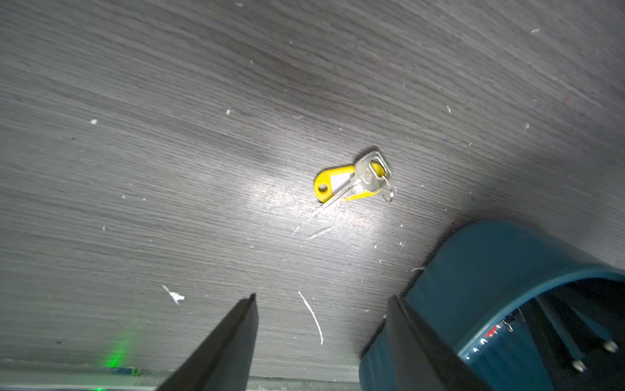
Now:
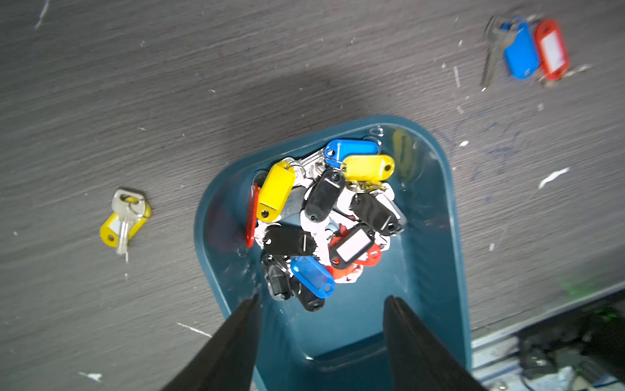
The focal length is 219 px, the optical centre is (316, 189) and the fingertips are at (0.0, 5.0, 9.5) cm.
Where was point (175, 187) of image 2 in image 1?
[416, 182]
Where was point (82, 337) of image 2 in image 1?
[197, 257]
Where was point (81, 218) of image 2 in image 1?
[311, 149]
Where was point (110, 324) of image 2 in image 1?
[238, 260]
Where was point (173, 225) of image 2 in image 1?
[380, 212]
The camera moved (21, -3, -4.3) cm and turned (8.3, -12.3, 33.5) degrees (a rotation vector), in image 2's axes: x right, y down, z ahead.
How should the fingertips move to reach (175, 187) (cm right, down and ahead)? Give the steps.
Match in image 1: (416, 182)
Lens distortion: small
Corrected for the turn = (416, 182) rotated by (-8.3, 12.3, -33.5) degrees = (461, 138)
Disparity in x = 461 - 175 = 286 px
Pixels from centre = 461 - 316 = 145 px
Depth = (focal length * move right - pixels from centre * move ahead) / disparity = (219 * 21 - 145 * (-4.3)) / 286 = (4599 - (-623.5)) / 286 = 5222.5 / 286 = 18.3 cm
Right of the camera = (x - centre x) * depth / focal length = (175 - 316) * 18.3 / 219 = -11.8 cm
Down from the camera = (y - centre y) * depth / focal length = (187 - 189) * 18.3 / 219 = -0.2 cm
Offset = (right, down, depth) - fingertips = (-11.8, -0.2, 18.3) - (0.0, 5.0, 9.5) = (-11.8, -5.2, 8.8) cm
Would closing now pinch that exact spot? no
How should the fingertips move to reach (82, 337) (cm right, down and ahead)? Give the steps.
Match in image 1: (197, 257)
Lens distortion: small
Corrected for the turn = (197, 257) rotated by (-8.3, 12.3, -33.5) degrees = (308, 329)
Disparity in x = 308 - 82 = 226 px
Pixels from centre = 308 - 316 = -8 px
Depth = (focal length * move right - pixels from centre * move ahead) / disparity = (219 * 21 - (-8) * (-4.3)) / 226 = (4599 - 34.4) / 226 = 4564.6 / 226 = 20.2 cm
Right of the camera: about -21.7 cm
Down from the camera: about 12.9 cm
Offset = (right, down, depth) - fingertips = (-21.7, 12.9, 20.2) - (0.0, 5.0, 9.5) = (-21.7, 7.9, 10.7) cm
Would closing now pinch that exact spot? no
